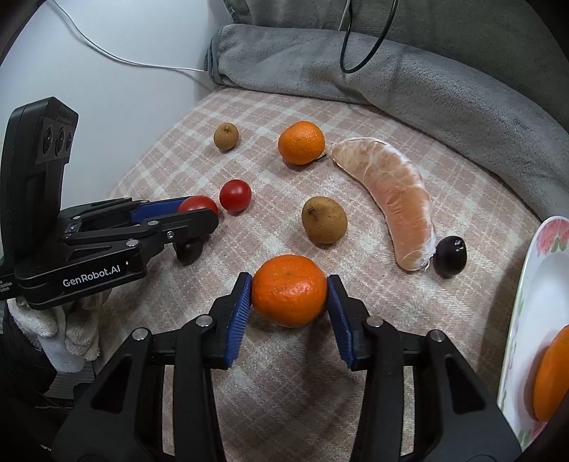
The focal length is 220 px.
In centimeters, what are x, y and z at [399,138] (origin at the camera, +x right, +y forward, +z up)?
(10.1, 16.6, 7.7)

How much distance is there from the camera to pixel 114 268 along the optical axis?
78mm

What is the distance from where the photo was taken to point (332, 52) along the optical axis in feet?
0.56

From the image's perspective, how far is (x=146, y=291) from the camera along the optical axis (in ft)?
0.51

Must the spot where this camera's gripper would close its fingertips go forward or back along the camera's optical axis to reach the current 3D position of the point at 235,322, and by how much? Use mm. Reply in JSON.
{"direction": "back", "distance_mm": 47}

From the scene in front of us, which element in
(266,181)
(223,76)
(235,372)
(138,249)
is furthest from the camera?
(223,76)

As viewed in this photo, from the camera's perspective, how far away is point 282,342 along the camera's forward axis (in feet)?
0.39

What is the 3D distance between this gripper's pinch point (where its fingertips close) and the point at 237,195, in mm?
74

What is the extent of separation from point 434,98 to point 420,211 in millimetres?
108

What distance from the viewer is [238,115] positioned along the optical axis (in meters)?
0.23

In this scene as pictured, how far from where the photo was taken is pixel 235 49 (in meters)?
0.23

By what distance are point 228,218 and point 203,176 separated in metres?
0.06

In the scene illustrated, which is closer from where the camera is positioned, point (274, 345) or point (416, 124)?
point (274, 345)

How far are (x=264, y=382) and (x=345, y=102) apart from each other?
0.850ft

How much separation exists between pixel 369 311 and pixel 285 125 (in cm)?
18.2

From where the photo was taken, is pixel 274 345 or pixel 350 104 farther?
pixel 350 104

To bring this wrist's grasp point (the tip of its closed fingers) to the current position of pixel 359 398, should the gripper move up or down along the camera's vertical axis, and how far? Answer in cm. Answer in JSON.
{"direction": "down", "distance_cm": 6.4}

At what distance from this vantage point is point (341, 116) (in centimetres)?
19.4

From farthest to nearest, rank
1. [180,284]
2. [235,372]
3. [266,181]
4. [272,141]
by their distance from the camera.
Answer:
[272,141] → [266,181] → [180,284] → [235,372]

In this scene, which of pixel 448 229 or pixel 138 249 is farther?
pixel 448 229

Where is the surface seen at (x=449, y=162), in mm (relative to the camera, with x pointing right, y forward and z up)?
(140, 144, 53)

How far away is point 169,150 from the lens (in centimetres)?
24.4

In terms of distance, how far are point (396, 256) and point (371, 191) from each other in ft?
0.16

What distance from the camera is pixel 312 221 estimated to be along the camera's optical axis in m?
0.13

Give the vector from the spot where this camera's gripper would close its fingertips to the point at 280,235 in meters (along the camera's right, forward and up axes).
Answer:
(-0.005, 0.024, 0.029)

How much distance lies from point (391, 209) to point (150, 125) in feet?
1.14

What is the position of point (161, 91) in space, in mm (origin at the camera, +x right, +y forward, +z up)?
(-191, 252, 206)
